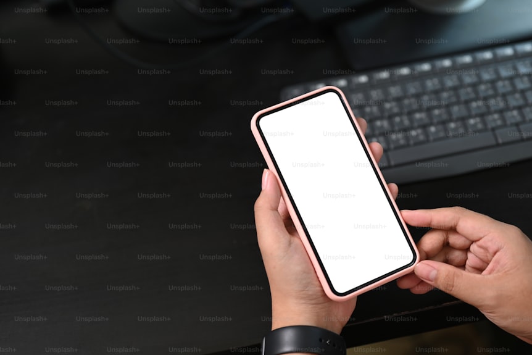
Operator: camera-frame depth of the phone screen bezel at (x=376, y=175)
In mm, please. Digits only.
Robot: 559
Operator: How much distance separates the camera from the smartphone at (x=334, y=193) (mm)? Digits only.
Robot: 552
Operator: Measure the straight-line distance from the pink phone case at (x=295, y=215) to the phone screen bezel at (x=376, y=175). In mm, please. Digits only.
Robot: 71
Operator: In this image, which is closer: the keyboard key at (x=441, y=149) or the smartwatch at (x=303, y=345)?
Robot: smartwatch
